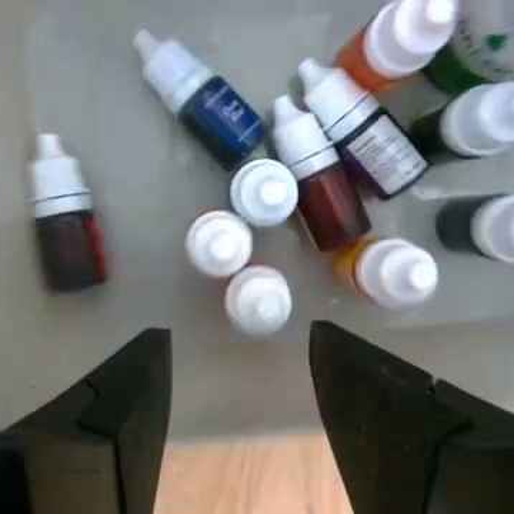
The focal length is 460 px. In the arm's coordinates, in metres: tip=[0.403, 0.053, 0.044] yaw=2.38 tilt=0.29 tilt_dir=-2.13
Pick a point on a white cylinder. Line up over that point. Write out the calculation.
White cylinder: pixel (263, 184)
Spot straight below the gripper: (242, 329)
Gap right in the picture ~ 0.006 m
Gap up in the picture ~ 0.037 m
Picture right, in the arm's axes = (cos(yaw), sin(yaw)) = (cos(2.38), sin(2.38)) = (-0.724, 0.690)
Picture up, in the arm's axes = (-sin(yaw), cos(yaw)) = (-0.690, -0.724)
Move = gap right * picture right + gap up * picture up = 0.006 * (-0.724, 0.690) + 0.037 * (-0.690, -0.724) = (-0.030, -0.023) m
New position = tip + move = (0.403, 0.053) + (-0.030, -0.023) = (0.373, 0.030) m
Length of the move = sqrt((-0.030)**2 + (-0.023)**2) = 0.038 m
Lined up to begin with (within 0.02 m)? 0.038 >= 0.02, so no
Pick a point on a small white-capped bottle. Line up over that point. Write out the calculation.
Small white-capped bottle: pixel (257, 297)
Spot straight below the gripper: (242, 329)
Gap right in the picture ~ 0.003 m
Gap up in the picture ~ 0.008 m
Picture right, in the arm's axes = (cos(yaw), sin(yaw)) = (cos(2.38), sin(2.38)) = (-0.724, 0.690)
Picture up, in the arm's axes = (-sin(yaw), cos(yaw)) = (-0.690, -0.724)
Move = gap right * picture right + gap up * picture up = 0.003 * (-0.724, 0.690) + 0.008 * (-0.690, -0.724) = (-0.008, -0.004) m
New position = tip + move = (0.403, 0.053) + (-0.008, -0.004) = (0.395, 0.049) m
Length of the move = sqrt((-0.008)**2 + (-0.004)**2) = 0.009 m
Lined up to begin with (within 0.02 m)? 0.009 < 0.02, so yes
